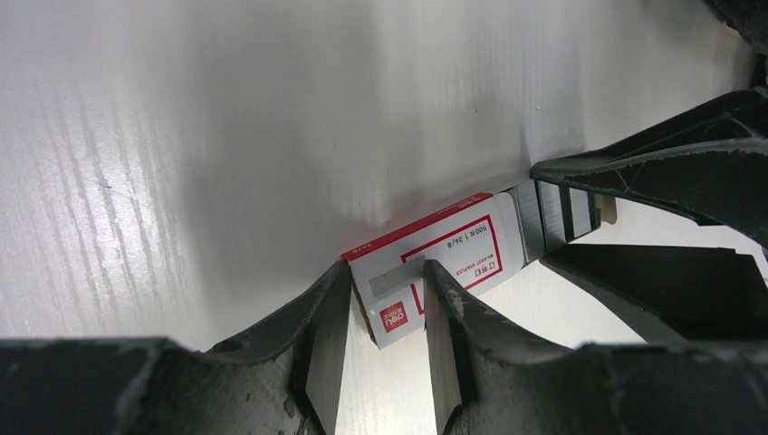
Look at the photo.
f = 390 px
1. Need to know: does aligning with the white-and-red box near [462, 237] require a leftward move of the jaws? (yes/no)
No.
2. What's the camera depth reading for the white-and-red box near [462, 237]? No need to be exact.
16 cm.
